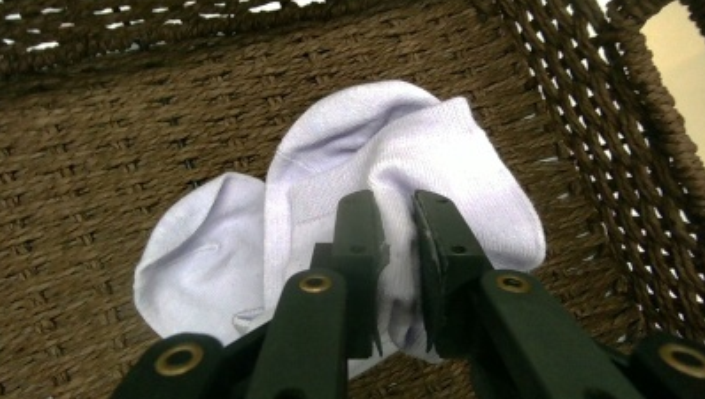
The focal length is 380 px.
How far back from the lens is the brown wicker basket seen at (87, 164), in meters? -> 0.180 meters
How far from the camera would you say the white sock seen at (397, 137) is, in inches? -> 5.4 inches
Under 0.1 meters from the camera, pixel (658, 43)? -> no
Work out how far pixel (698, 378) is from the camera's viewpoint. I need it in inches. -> 2.1 inches
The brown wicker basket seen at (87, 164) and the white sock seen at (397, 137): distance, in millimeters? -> 147 millimeters
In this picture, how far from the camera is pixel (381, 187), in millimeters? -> 126 millimeters
